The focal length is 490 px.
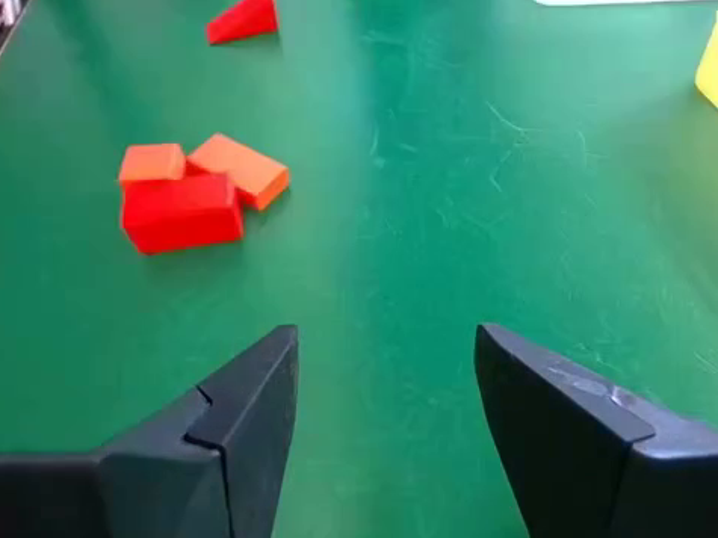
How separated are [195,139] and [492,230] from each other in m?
0.210

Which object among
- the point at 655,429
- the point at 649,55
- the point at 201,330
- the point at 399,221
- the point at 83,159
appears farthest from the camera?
the point at 649,55

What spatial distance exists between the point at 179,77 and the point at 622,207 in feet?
1.087

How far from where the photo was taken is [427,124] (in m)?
0.338

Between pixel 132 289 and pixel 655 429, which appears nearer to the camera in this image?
pixel 655 429

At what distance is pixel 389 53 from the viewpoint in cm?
38.7

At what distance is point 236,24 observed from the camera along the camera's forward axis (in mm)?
401

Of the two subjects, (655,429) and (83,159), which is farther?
(83,159)

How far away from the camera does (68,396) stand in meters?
0.238

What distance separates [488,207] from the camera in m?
0.294

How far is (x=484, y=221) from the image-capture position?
288mm

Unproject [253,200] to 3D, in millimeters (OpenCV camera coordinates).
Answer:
(-63, -41, 292)

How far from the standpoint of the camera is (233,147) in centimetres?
31.3

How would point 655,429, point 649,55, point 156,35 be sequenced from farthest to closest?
point 156,35, point 649,55, point 655,429

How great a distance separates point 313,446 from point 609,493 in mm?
175

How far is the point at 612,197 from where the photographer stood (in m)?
0.294

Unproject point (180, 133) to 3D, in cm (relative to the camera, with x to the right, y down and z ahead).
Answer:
(-12.6, -9.5, 34.4)

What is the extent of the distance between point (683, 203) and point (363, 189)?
0.190 metres

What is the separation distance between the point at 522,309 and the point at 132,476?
238 mm

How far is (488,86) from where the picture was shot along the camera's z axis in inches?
14.09

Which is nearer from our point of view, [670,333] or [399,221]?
[670,333]

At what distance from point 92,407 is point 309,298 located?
118 millimetres

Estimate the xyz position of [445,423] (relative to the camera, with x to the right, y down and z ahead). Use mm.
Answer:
(39, 70, 223)
